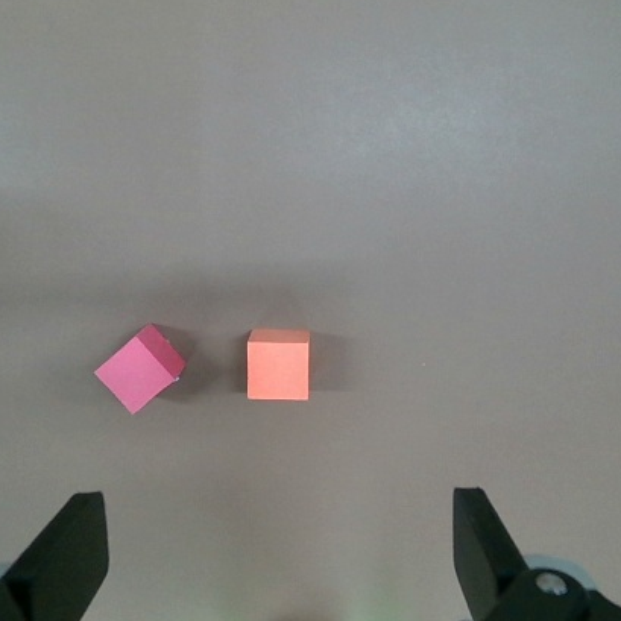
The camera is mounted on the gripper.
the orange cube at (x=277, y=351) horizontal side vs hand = left
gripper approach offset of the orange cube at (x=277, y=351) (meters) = 0.420
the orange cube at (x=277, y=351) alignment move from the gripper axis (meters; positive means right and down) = (-0.027, 0.054)
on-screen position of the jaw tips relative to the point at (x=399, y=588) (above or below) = above
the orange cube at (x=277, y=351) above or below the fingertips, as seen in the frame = above
